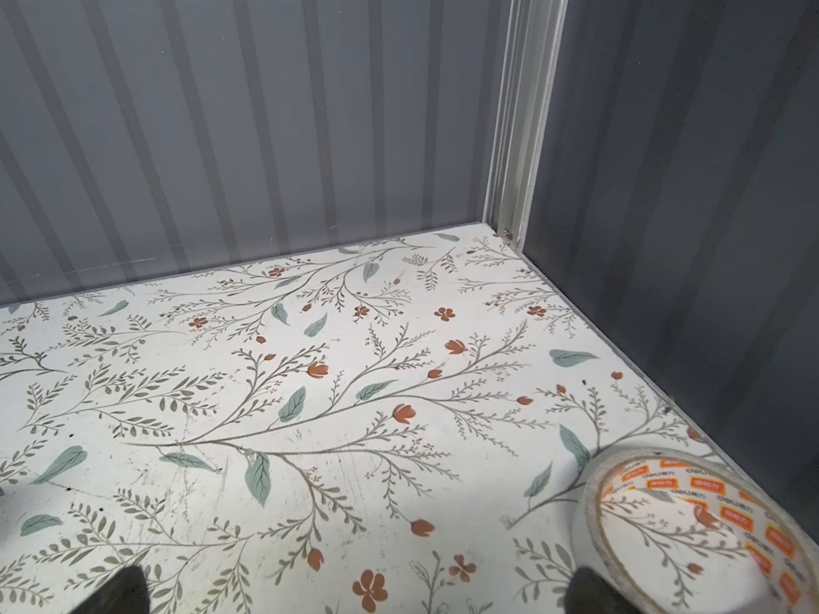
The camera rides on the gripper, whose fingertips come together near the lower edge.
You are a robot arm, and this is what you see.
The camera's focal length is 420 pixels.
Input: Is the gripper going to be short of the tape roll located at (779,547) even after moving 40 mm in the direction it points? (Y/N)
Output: Y
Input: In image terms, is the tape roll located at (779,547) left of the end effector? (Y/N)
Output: N
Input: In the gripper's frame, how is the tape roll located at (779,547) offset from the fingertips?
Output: 182 mm right; 65 mm down; 67 mm forward
